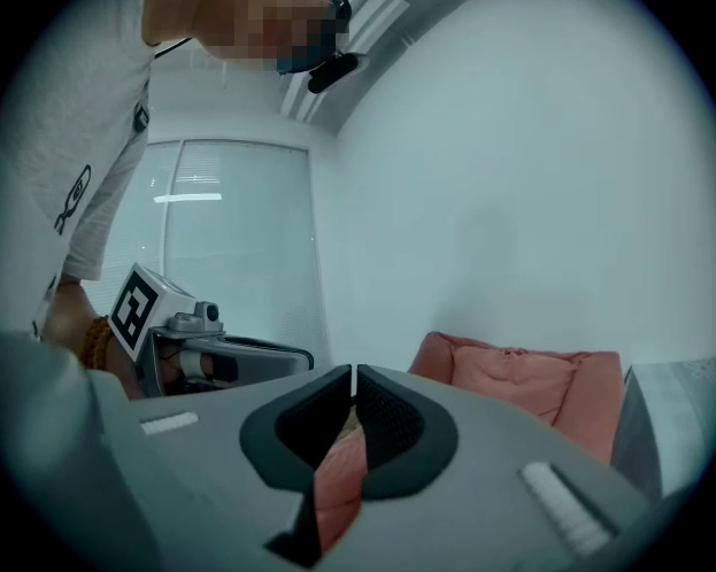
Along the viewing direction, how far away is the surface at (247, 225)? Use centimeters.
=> 111.8 cm
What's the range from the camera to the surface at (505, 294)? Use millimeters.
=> 569 mm
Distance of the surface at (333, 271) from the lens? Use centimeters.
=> 146.8 cm
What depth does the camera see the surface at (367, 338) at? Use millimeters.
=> 1361 mm
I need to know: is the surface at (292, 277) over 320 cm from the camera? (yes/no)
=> no
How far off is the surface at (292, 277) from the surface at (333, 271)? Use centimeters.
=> 35.3 cm
